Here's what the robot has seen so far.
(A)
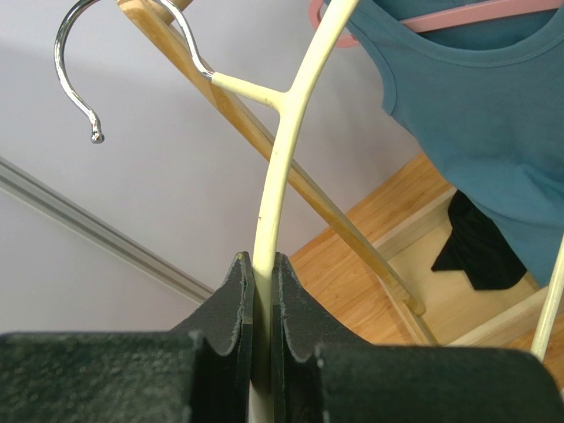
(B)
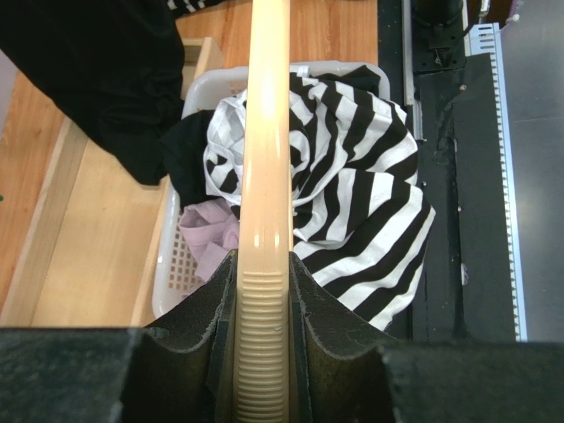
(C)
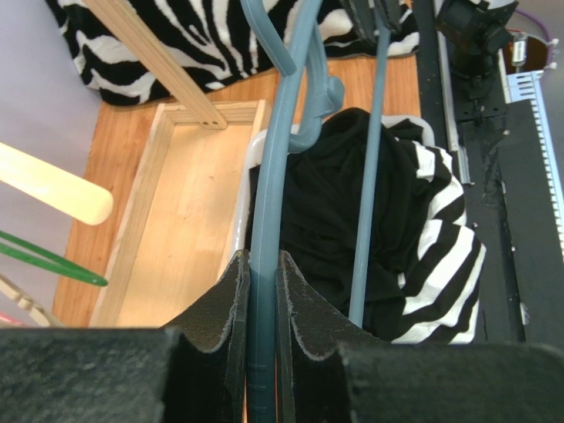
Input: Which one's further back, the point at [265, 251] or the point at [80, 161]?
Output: the point at [80, 161]
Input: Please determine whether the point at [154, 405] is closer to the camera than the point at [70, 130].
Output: yes
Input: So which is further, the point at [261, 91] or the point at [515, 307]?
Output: the point at [261, 91]
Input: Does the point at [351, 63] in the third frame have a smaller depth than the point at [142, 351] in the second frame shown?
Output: no
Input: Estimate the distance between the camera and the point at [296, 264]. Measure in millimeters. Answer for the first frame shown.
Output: ~856 mm
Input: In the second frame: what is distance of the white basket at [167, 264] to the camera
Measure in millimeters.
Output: ~467 mm
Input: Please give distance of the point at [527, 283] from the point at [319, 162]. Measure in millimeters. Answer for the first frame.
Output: ~401 mm
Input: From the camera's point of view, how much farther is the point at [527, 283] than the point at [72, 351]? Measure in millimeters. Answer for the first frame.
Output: ~516 mm
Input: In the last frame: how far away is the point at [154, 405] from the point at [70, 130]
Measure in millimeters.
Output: ~910 mm
